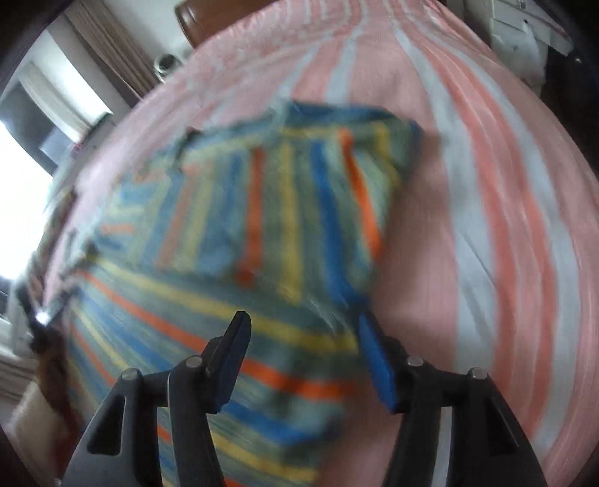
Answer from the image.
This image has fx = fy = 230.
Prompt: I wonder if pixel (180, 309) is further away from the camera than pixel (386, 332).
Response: yes

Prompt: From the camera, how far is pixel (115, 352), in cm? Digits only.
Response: 15.5

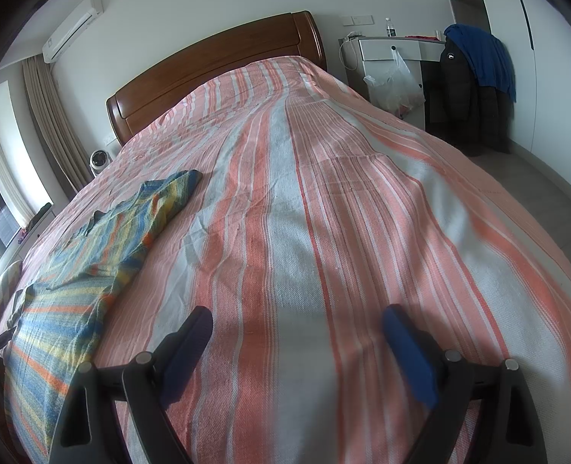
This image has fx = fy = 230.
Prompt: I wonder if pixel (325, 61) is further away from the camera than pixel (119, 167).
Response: yes

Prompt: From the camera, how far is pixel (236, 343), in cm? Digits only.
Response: 10.4

